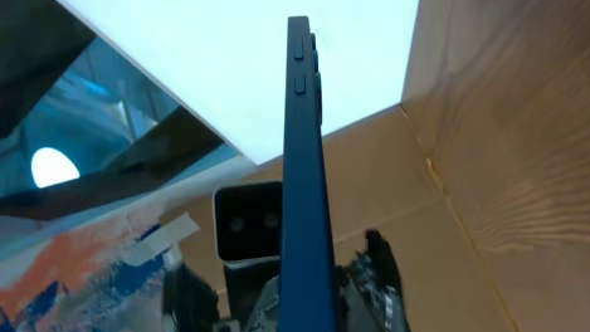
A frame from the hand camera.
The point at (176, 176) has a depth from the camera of 94.9 cm.
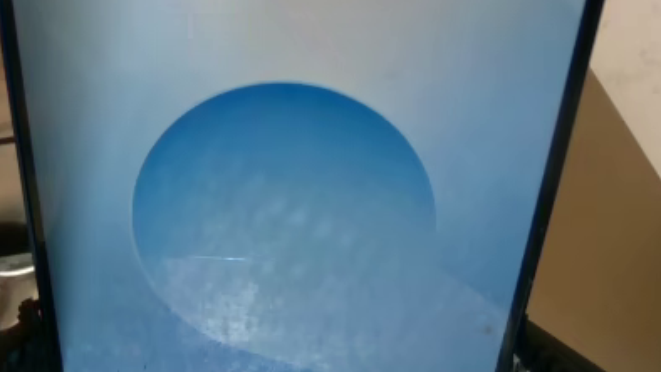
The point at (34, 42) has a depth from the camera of 6.7 cm.
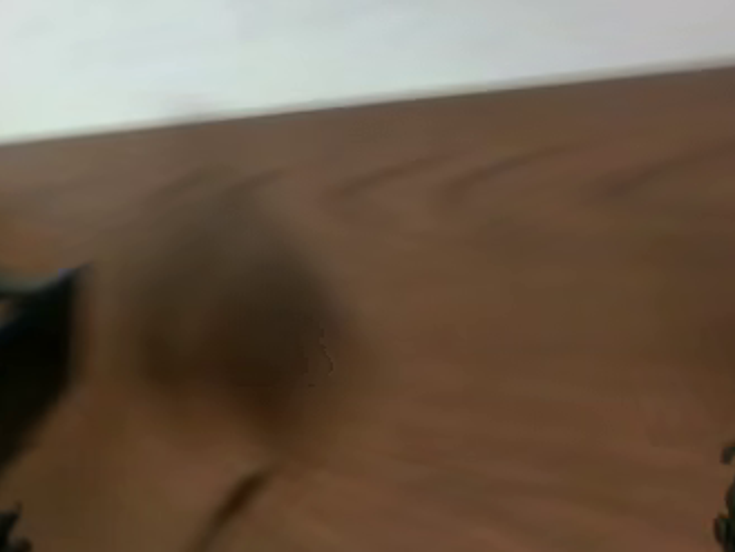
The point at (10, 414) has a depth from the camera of 32.3 cm.
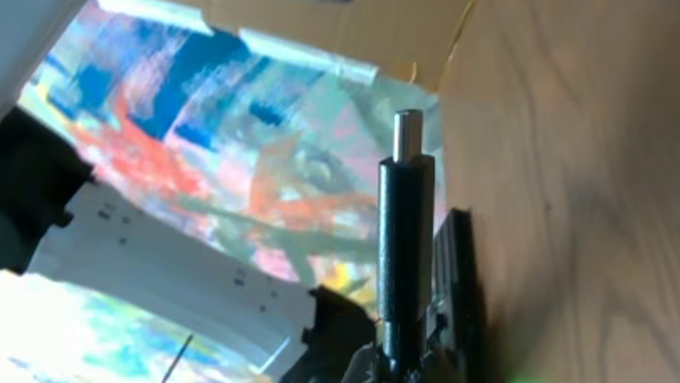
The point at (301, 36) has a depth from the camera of 89.1 cm.
